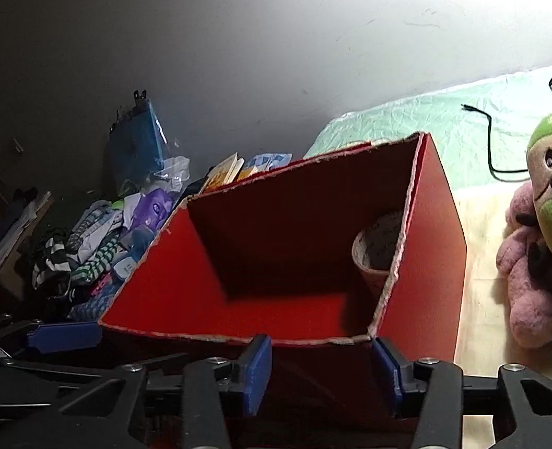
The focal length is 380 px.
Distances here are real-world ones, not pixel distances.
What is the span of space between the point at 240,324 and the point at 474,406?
1.239 ft

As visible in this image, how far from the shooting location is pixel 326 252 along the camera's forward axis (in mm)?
419

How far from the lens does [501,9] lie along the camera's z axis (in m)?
0.492

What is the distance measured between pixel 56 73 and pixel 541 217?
1.344 metres

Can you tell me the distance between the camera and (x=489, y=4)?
49.6cm

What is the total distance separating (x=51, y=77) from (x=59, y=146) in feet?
1.045

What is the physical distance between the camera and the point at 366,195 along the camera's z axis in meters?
0.350

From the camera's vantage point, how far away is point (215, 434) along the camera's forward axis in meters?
0.061

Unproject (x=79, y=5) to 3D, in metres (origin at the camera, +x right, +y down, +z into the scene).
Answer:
(-0.558, -0.603, 0.853)

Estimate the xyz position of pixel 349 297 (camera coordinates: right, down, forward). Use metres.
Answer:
(0.072, 0.073, 0.378)

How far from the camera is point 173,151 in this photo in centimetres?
105.9

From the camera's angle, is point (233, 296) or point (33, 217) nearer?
point (233, 296)

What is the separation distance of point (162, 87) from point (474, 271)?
0.876 metres

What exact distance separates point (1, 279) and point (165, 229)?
0.991 metres

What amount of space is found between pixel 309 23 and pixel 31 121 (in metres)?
1.260

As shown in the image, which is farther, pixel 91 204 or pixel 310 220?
pixel 91 204

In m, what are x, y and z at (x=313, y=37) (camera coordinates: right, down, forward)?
(0.063, -0.361, 0.691)

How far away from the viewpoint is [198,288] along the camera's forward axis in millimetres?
457

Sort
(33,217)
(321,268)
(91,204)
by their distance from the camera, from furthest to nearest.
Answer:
(33,217), (91,204), (321,268)

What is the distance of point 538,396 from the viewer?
0.218ft

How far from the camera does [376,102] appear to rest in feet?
2.380

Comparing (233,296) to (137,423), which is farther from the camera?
(233,296)

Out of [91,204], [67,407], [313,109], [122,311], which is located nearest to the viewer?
[67,407]
